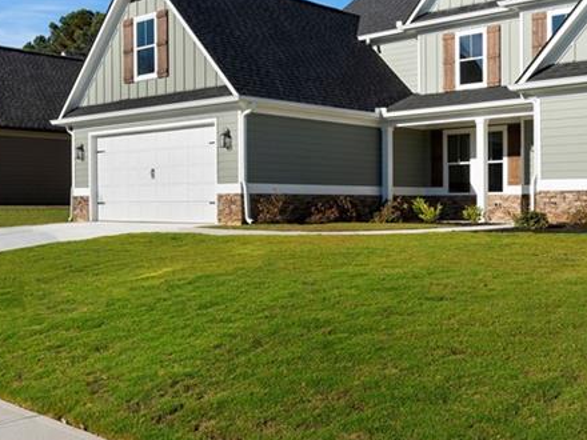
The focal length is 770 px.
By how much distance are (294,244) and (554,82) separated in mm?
7158

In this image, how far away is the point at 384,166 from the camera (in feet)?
73.1

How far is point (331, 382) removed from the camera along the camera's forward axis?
5.65 metres

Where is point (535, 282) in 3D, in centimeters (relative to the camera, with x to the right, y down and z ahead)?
(257, 66, 797)

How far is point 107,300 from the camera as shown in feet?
30.3

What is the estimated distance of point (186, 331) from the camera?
740 centimetres

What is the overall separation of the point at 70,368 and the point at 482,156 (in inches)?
590

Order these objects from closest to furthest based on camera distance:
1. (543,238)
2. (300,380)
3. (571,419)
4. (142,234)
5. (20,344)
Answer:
(571,419)
(300,380)
(20,344)
(543,238)
(142,234)

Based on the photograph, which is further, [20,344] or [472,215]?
[472,215]

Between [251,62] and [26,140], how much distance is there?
1519cm

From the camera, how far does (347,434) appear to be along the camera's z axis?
483cm

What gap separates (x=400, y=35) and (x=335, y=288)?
17134 millimetres

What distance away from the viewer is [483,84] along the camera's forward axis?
21.6m

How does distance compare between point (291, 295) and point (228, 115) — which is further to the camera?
point (228, 115)

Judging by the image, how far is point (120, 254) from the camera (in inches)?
522

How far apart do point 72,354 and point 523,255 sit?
225 inches

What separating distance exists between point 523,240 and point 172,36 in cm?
1318

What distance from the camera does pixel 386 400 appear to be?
17.0 feet

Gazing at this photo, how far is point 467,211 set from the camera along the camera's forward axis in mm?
19690

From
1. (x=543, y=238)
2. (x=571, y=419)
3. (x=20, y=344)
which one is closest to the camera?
(x=571, y=419)

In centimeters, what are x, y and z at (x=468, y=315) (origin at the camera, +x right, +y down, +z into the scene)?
(158, 86, 681)

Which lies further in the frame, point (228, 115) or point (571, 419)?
point (228, 115)

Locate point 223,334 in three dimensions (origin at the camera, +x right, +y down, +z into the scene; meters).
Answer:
(-0.61, 1.03, 7.09)
